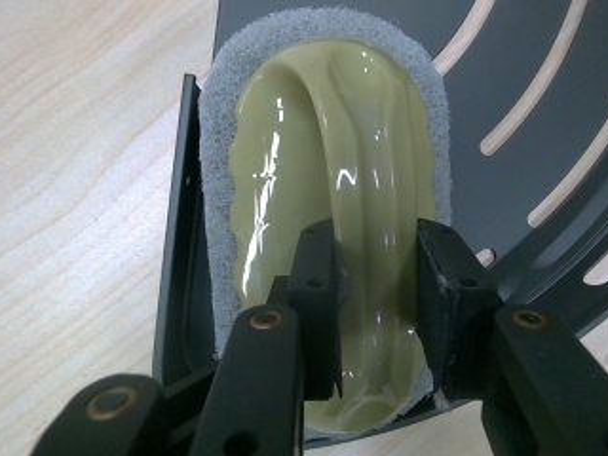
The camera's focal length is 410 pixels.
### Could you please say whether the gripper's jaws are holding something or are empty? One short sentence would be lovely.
The gripper's jaws are closed around a handle.

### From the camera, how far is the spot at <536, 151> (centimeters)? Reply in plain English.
Around 17.7cm.

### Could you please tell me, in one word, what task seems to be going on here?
Cleaning

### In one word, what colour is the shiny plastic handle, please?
Green

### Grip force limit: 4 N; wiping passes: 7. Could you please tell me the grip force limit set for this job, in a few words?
4 N

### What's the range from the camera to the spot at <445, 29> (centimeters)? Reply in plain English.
16.9cm or so.

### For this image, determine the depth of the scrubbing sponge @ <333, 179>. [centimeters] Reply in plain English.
9.0cm, roughly.

